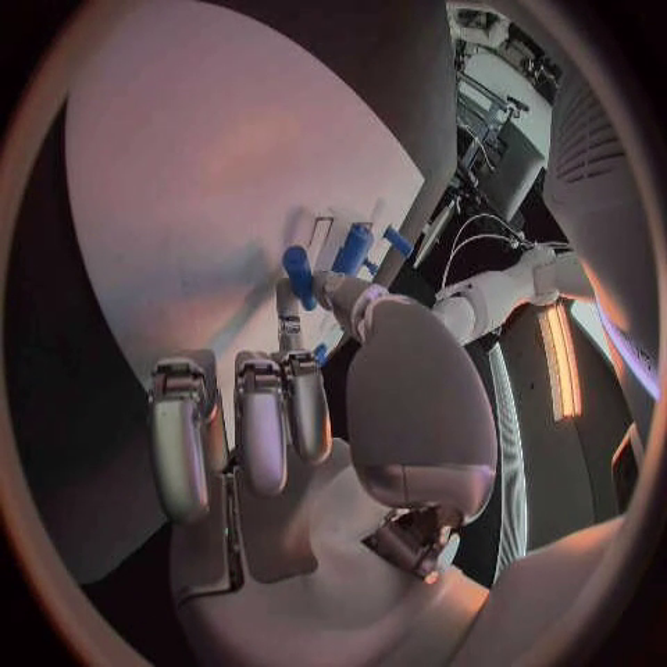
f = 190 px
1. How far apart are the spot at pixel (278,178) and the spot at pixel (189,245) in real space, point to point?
Around 5.3 centimetres, point to point.
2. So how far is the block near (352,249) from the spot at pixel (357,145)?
Straight line: 6.8 centimetres.
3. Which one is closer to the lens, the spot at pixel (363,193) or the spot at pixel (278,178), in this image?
That's the spot at pixel (278,178).
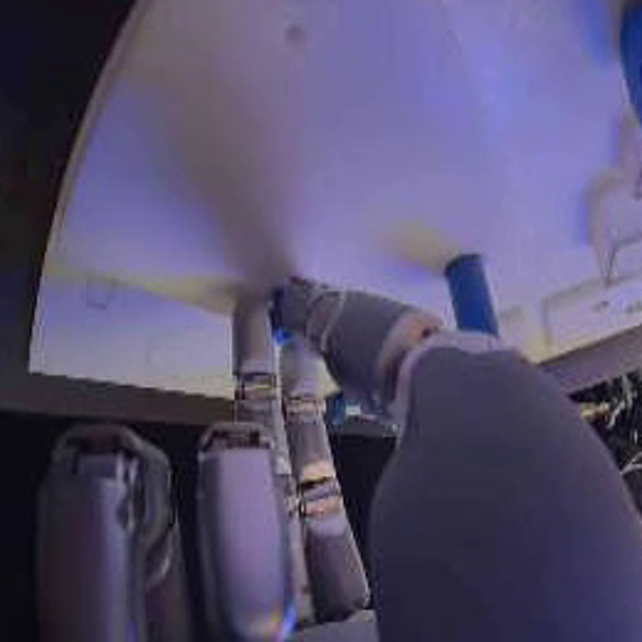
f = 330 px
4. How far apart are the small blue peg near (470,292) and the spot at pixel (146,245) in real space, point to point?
Around 11.5 centimetres, point to point.
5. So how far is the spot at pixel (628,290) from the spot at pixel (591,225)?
Straight line: 9.1 centimetres.
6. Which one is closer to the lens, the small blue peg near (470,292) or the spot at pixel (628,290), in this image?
That's the small blue peg near (470,292).
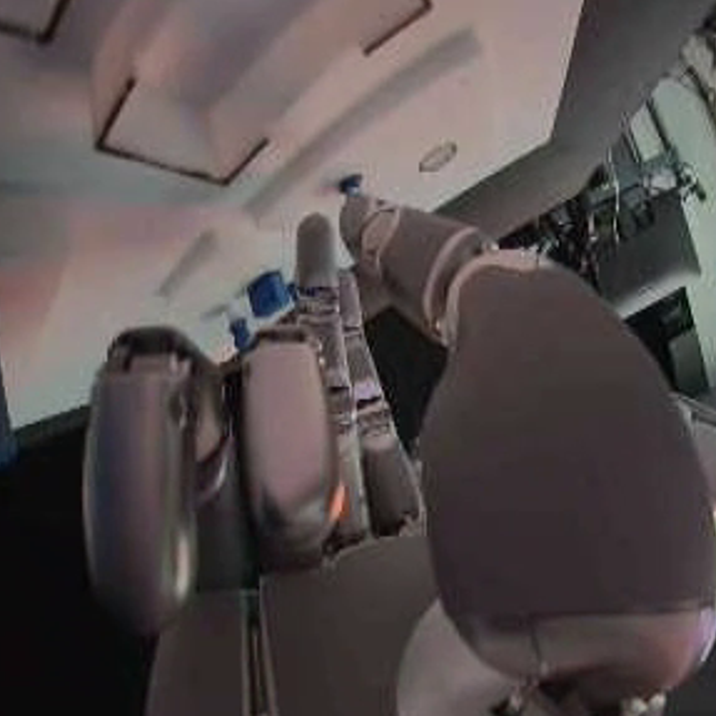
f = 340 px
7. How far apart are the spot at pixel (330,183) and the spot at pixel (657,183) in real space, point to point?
Around 163.9 centimetres, point to point.
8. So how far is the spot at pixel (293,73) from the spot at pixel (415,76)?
Straight line: 5.2 centimetres.
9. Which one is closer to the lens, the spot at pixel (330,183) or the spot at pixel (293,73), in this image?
That's the spot at pixel (293,73).
